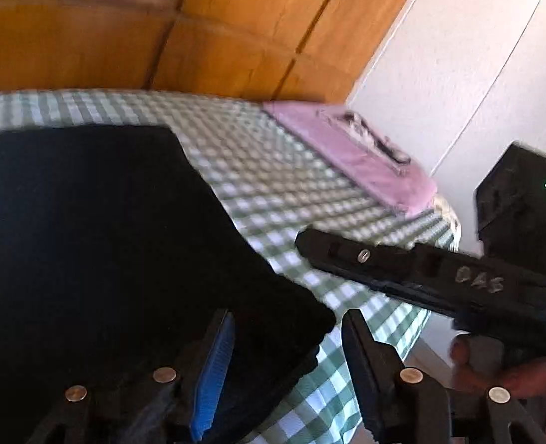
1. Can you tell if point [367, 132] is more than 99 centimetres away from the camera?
Nope.
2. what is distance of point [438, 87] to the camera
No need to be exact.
83 centimetres.
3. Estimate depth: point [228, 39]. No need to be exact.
56 centimetres.
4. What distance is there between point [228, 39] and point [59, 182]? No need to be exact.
50 centimetres.
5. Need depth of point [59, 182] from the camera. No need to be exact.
22 centimetres.
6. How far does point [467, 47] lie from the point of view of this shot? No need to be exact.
73 centimetres.
